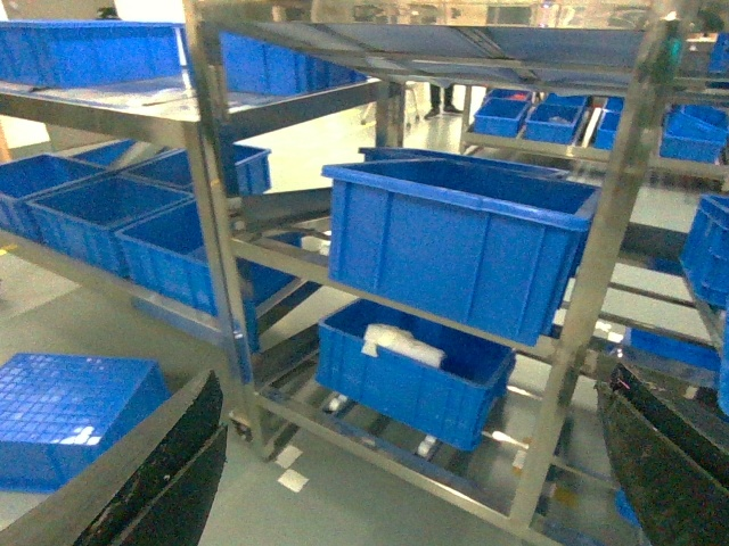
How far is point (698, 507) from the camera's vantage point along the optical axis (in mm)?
71

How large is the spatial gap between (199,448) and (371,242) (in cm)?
57.2

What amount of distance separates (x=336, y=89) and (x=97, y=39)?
79.5 centimetres

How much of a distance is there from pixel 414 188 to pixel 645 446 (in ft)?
1.71

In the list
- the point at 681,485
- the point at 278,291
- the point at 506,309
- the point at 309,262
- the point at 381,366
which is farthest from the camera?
the point at 278,291

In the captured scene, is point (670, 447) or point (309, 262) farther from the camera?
point (309, 262)

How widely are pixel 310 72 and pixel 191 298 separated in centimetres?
66.4

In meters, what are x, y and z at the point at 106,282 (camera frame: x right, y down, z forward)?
(-0.788, -0.001, 1.339)

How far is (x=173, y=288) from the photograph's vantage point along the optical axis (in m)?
1.23

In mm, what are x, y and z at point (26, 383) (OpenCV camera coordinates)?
(-978, 284, 1281)

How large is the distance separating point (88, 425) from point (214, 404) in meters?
1.31

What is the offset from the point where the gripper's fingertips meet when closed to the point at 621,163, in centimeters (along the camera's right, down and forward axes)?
(26.2, -15.6, 40.8)

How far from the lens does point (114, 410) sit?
1.20 m

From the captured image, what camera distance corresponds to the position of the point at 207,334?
1.16m

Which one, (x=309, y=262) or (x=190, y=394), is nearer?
(x=190, y=394)

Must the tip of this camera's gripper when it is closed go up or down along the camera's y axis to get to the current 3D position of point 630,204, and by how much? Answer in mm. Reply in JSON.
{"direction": "up", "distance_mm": 113}

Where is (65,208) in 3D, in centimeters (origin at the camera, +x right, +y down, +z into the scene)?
(-105.6, -25.4, 155.6)

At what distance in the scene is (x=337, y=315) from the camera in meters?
1.13

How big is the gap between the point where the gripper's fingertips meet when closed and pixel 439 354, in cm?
90.8

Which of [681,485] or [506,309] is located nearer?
[681,485]

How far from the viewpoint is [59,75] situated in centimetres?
132.3

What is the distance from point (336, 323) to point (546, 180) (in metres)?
0.57

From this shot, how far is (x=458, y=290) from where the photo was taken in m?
0.61

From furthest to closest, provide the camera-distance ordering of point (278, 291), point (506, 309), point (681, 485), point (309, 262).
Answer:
point (278, 291)
point (309, 262)
point (506, 309)
point (681, 485)

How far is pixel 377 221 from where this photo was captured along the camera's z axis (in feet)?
2.08

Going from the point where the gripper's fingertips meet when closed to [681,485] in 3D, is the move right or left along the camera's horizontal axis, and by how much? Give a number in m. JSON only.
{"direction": "right", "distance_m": 0.041}

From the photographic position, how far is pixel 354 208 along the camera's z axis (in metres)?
0.65
